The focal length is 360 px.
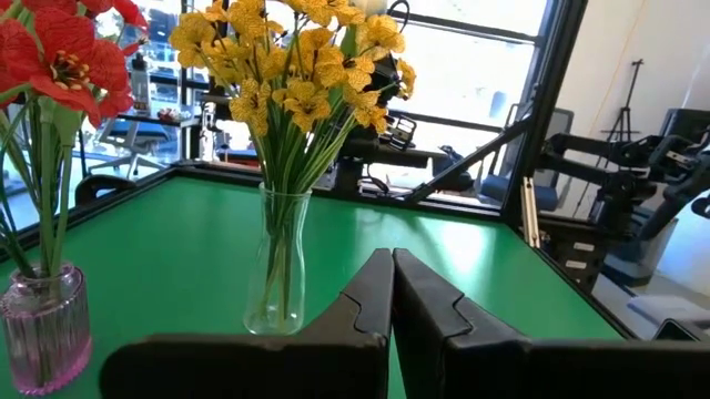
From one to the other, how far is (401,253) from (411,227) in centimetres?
61.0

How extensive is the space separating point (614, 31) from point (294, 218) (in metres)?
3.99

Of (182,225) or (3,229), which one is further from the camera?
(182,225)

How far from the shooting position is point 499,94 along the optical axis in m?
3.70

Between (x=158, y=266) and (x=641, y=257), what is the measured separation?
3604 mm

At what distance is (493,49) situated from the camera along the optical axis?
3.56m

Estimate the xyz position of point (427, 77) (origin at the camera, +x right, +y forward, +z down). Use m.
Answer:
(0.704, 3.645, -1.279)

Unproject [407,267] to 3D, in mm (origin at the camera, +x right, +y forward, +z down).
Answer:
(12, 90, 16)

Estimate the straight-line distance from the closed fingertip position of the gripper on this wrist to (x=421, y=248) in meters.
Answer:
0.52

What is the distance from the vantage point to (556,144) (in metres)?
0.77

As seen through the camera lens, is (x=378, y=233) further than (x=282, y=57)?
Yes

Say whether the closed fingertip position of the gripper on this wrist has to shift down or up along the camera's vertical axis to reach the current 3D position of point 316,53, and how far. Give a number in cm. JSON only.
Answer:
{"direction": "up", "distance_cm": 12.3}

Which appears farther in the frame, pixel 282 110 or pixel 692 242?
pixel 692 242

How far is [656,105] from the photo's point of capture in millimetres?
3341

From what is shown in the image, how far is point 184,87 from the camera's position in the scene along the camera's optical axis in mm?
3330

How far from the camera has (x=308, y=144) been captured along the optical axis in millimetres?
292

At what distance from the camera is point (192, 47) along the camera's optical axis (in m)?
0.27

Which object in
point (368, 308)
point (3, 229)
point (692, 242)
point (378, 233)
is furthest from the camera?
point (692, 242)

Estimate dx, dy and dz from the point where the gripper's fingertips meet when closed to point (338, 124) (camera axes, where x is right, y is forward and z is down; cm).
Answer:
(-2.6, 18.3, -8.3)

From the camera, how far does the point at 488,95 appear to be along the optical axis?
12.158 ft

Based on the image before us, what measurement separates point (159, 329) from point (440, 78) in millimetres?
3729

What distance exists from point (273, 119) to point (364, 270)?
20.6 centimetres

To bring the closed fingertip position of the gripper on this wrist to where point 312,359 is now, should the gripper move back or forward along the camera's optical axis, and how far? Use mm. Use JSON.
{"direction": "back", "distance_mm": 73}

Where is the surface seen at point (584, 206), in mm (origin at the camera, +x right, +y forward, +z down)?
(2182, 3448, 39)

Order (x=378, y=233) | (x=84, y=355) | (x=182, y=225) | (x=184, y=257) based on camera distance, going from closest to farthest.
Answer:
(x=84, y=355)
(x=184, y=257)
(x=182, y=225)
(x=378, y=233)

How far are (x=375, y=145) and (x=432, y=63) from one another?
3224mm

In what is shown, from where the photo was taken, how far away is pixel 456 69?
11.872 feet
